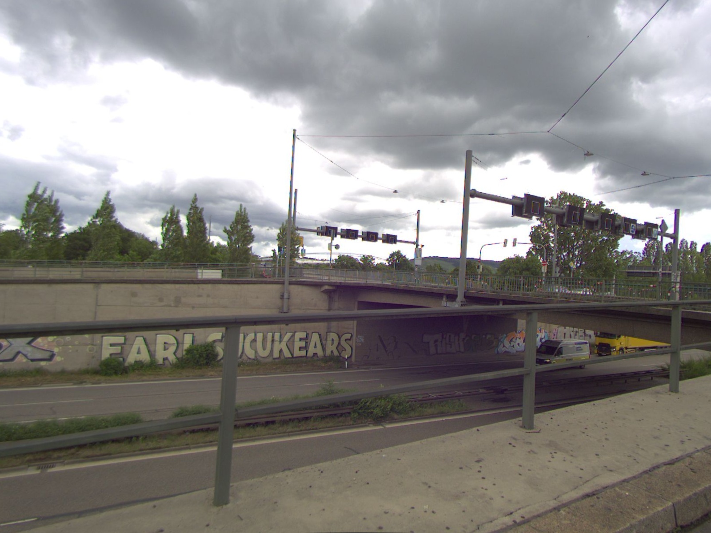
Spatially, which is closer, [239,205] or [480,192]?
[480,192]

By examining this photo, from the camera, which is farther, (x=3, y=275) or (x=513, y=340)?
(x=513, y=340)

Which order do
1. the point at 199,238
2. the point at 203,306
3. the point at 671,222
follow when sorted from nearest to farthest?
1. the point at 203,306
2. the point at 671,222
3. the point at 199,238

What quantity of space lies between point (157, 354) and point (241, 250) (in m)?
15.6

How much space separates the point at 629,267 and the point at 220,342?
249ft

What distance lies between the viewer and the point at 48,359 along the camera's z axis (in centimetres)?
2781

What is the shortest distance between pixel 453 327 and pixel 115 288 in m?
30.3

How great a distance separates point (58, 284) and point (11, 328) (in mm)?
3494

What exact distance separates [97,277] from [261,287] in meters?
11.1

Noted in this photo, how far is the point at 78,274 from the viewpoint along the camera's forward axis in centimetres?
2860

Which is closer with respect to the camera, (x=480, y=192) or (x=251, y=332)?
(x=480, y=192)

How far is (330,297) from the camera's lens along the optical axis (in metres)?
37.6

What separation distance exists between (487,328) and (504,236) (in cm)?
1574

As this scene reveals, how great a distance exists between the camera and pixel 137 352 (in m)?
30.3

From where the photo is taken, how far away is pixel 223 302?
33.1 meters

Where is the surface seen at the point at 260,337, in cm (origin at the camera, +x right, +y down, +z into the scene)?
(-749, 536, 3449)

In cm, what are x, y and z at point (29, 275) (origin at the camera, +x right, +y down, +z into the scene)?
(-2011, 53, 2732)

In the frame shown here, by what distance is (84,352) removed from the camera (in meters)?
28.8

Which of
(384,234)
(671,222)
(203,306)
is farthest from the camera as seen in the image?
(384,234)

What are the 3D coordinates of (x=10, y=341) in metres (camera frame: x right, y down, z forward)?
(-20.96, 4.38, 26.89)

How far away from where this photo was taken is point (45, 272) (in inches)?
1302

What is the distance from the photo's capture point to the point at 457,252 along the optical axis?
2494 cm

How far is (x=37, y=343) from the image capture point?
90.3 feet
